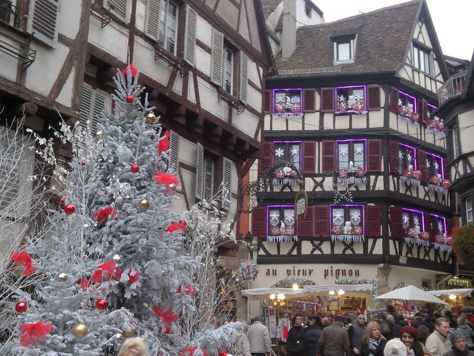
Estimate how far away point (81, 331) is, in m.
6.633
